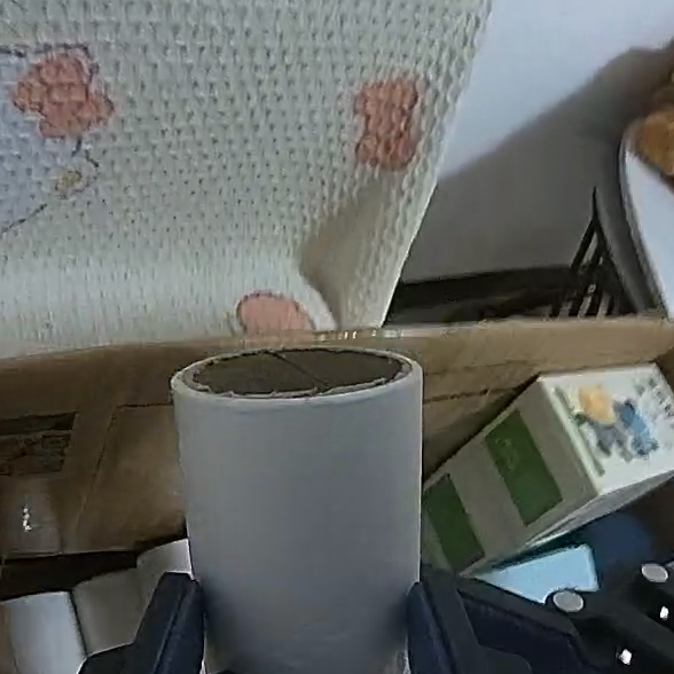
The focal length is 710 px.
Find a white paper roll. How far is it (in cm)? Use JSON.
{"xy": [40, 621], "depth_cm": 24.4}
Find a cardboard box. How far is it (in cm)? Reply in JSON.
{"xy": [581, 445], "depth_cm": 23.4}
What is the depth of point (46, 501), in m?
0.19
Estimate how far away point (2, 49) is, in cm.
21.2
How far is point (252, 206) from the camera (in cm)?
36.7
